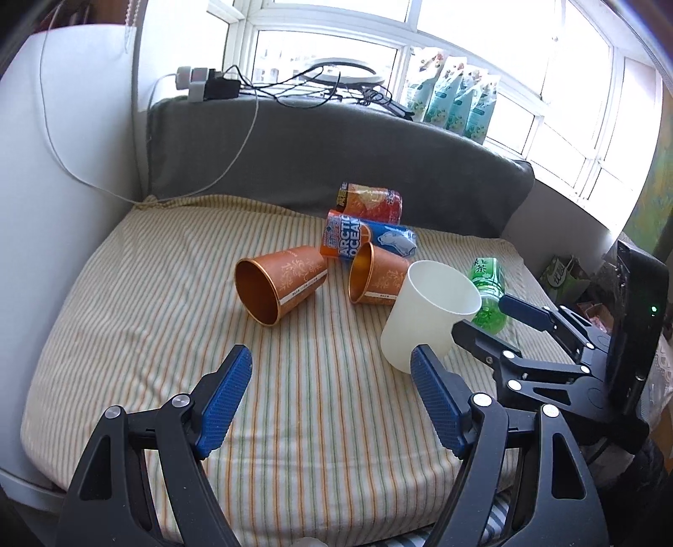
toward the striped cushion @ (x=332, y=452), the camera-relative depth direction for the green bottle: closer
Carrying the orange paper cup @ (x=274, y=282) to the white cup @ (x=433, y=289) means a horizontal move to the right in the frame.
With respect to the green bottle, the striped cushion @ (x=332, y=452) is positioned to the left in the frame.
